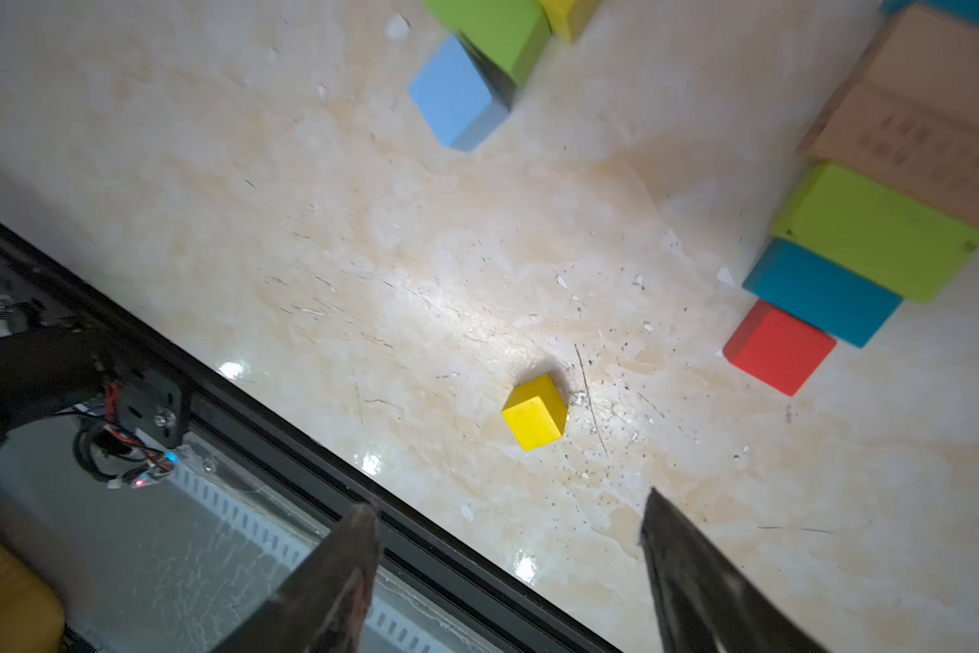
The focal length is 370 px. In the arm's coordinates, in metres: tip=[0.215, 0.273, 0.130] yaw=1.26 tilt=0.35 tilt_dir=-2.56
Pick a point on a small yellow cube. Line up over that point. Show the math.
Small yellow cube: at (534, 411)
Going straight down, the gripper lands at: (569, 356)
Gap right in the picture ≈ -0.014 m
Gap up in the picture ≈ -0.022 m
Picture right, in the arm's axes = (cos(yaw), sin(yaw)) = (cos(1.26), sin(1.26)) = (0.306, 0.952)
Picture up, in the arm's axes = (-sin(yaw), cos(yaw)) = (-0.952, 0.306)
Move = gap right · picture right + gap up · picture up = -0.014 · (0.306, 0.952) + (-0.022) · (-0.952, 0.306) = (0.017, -0.020) m
Target = tip + move = (0.215, 0.273) + (0.017, -0.020) = (0.232, 0.253) m
Length of the move = √(0.017² + (-0.020)²) = 0.026 m
Lined up already (within 0.02 m)? 0.026 ≥ 0.02, so no
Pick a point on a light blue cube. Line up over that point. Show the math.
Light blue cube: at (462, 105)
Going straight down, the gripper lands at: (569, 356)
Gap right in the picture ≈ -0.049 m
Gap up in the picture ≈ 0.116 m
Picture right, in the arm's axes = (cos(yaw), sin(yaw)) = (cos(1.26), sin(1.26)) = (0.306, 0.952)
Picture up, in the arm's axes = (-sin(yaw), cos(yaw)) = (-0.952, 0.306)
Move = gap right · picture right + gap up · picture up = -0.049 · (0.306, 0.952) + 0.116 · (-0.952, 0.306) = (-0.125, -0.011) m
Target = tip + move = (0.215, 0.273) + (-0.125, -0.011) = (0.090, 0.262) m
Length of the move = √((-0.125)² + (-0.011)²) = 0.125 m
Lined up already (within 0.02 m)? 0.125 ≥ 0.02, so no
